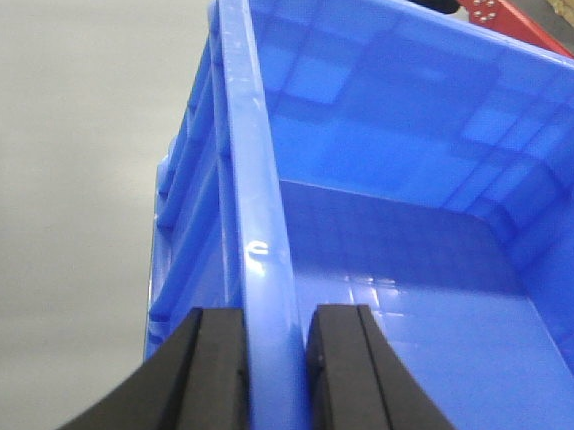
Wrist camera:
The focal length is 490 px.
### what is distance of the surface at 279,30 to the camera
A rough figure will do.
approx. 30 centimeters

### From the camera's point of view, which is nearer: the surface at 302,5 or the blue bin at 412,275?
the surface at 302,5

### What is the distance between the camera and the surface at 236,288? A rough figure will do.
approx. 11 centimeters

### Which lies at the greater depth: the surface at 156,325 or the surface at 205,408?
the surface at 156,325

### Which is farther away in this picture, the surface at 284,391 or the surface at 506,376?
the surface at 506,376

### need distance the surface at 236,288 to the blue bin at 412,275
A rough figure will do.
approx. 31 centimeters

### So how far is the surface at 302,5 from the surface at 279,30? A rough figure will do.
approx. 2 centimeters

